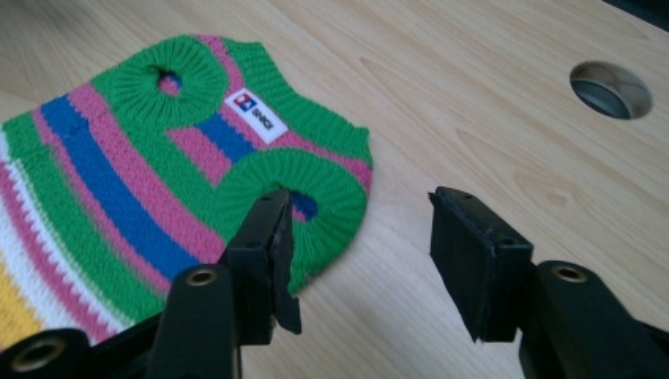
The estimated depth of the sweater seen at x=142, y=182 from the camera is 16.7 cm.
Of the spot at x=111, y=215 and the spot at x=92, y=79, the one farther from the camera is the spot at x=92, y=79.
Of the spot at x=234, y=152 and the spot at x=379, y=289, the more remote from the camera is the spot at x=234, y=152.
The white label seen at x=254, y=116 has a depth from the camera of 18.7 cm.
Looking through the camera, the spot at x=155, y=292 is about 14.6 cm away.
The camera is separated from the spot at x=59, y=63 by 20.8 cm.
